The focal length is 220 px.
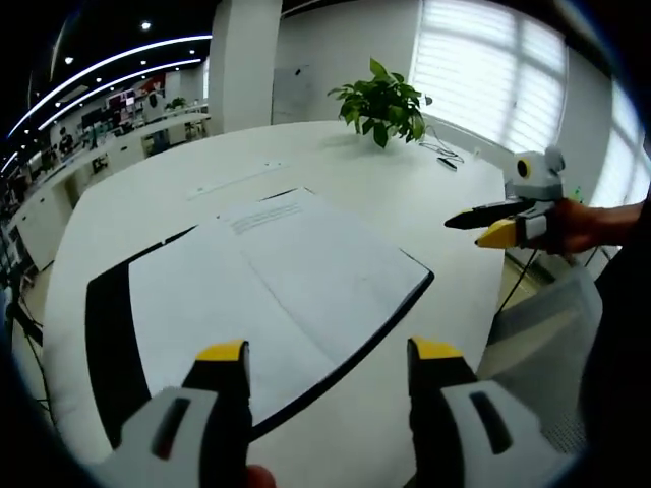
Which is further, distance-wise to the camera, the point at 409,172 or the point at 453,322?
the point at 409,172

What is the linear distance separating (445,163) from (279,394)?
3.362 ft

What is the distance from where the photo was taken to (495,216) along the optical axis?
0.230 meters

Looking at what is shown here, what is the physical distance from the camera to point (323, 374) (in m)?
0.172

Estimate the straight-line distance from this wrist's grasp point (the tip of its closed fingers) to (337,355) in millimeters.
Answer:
88

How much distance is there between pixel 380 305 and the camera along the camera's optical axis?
23.4cm

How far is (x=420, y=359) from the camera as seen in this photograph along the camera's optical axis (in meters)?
0.082

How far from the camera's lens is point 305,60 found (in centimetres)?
222.9

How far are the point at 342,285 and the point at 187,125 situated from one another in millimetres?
5376

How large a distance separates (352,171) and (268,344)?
496 millimetres

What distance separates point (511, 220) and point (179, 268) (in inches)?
16.31

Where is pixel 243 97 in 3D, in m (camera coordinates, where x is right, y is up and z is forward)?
(-1.083, 1.894, 2.122)

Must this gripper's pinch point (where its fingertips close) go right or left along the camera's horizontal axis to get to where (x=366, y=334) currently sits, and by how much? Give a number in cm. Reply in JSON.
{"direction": "right", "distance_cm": 3.7}

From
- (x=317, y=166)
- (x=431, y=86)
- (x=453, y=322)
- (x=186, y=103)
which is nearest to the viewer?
(x=453, y=322)

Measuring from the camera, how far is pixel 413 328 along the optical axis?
225mm

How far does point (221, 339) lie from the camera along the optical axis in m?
0.187

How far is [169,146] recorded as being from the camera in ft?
10.570

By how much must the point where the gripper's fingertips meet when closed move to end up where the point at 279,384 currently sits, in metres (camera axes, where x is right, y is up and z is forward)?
(-0.048, -0.069, 0.045)

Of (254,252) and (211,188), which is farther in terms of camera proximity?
(211,188)

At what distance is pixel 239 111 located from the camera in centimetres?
221.8

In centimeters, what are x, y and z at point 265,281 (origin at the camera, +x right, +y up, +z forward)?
(-7.5, -4.4, 25.0)

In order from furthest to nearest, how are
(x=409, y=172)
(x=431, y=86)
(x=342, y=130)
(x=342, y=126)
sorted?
(x=431, y=86) → (x=342, y=126) → (x=342, y=130) → (x=409, y=172)

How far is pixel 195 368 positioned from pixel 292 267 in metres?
0.208

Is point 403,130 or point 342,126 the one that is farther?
point 342,126

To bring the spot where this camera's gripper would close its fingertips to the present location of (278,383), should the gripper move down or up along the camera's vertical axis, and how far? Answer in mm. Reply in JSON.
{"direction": "down", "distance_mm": 68}

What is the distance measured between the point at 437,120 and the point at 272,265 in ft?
7.731

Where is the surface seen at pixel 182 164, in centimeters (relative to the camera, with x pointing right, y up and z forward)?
(-48.3, 26.7, 55.6)
